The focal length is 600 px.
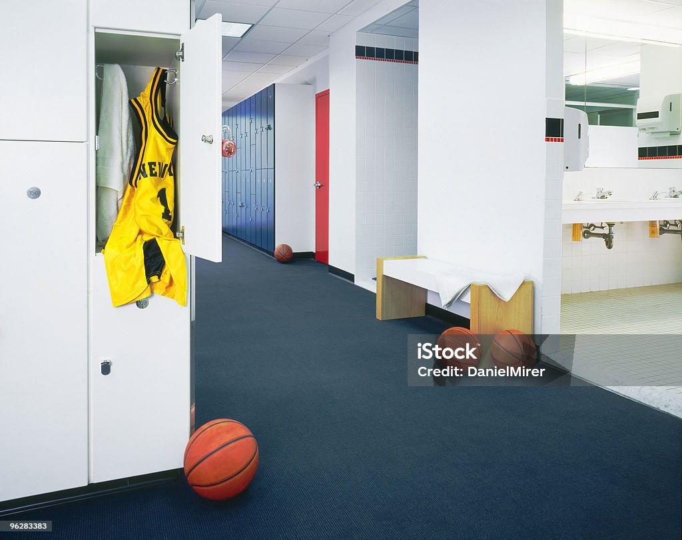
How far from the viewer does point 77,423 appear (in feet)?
6.74

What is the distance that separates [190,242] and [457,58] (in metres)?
3.04

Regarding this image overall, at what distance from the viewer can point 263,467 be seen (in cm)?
231

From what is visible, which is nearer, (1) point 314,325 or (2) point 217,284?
(1) point 314,325

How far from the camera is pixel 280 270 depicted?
24.7 feet

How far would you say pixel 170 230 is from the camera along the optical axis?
2.24m

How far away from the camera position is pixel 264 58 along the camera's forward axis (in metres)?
8.07

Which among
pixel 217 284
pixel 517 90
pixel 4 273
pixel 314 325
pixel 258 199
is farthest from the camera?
pixel 258 199

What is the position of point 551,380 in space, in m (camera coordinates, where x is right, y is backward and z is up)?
(1.16, -3.32, -0.61)

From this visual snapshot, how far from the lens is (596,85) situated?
5152mm

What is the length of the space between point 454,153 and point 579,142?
938mm

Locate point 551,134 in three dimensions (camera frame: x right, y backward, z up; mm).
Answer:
(1252, -3594, 810)

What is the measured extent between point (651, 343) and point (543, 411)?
1.40 m

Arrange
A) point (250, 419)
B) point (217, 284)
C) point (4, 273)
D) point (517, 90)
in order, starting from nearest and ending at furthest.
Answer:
point (4, 273), point (250, 419), point (517, 90), point (217, 284)

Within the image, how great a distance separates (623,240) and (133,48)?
15.2 feet

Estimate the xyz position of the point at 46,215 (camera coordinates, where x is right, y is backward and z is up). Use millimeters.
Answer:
(-957, -1958, 177)

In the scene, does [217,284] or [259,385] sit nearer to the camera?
[259,385]

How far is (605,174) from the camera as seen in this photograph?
523cm

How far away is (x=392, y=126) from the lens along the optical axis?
253 inches

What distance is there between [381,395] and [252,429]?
29.3 inches

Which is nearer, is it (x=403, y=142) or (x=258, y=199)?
(x=403, y=142)

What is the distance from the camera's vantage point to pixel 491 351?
11.6 ft

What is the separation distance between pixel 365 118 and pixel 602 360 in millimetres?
3756
